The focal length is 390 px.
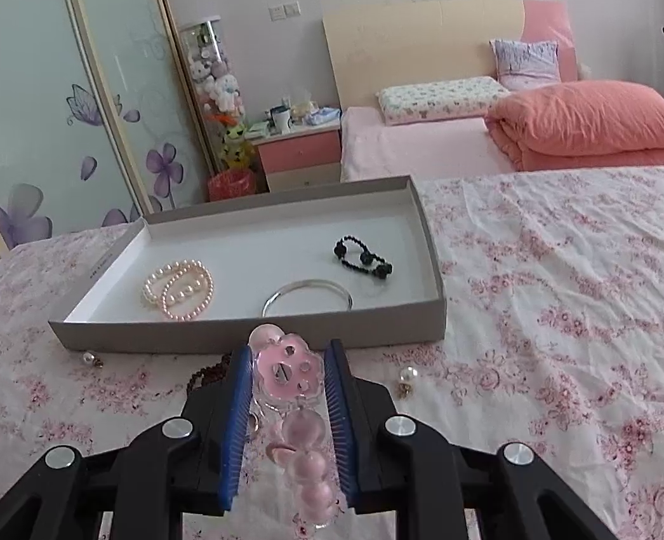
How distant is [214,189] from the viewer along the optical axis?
6.669 ft

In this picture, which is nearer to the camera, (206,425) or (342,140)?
(206,425)

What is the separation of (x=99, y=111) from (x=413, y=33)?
164.1cm

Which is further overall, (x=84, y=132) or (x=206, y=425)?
(x=84, y=132)

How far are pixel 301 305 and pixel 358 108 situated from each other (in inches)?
77.37

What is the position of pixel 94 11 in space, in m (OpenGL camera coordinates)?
(-1.013, 1.140, -1.206)

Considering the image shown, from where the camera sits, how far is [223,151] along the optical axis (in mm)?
2131

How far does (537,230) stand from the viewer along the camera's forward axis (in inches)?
12.93

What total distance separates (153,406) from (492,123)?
153.8 centimetres

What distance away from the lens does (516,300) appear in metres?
0.265

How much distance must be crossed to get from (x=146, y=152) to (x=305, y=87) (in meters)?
0.995

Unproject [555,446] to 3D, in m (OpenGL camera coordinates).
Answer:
(0.120, -0.093, -0.167)

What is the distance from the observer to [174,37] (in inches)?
74.77

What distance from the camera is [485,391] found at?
20.9 centimetres

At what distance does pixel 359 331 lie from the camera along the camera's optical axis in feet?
0.806

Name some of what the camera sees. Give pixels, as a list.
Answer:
- pink bead bracelet (298, 414)

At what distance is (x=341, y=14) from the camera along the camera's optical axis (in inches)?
71.42

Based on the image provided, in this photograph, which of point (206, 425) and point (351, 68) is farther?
point (351, 68)
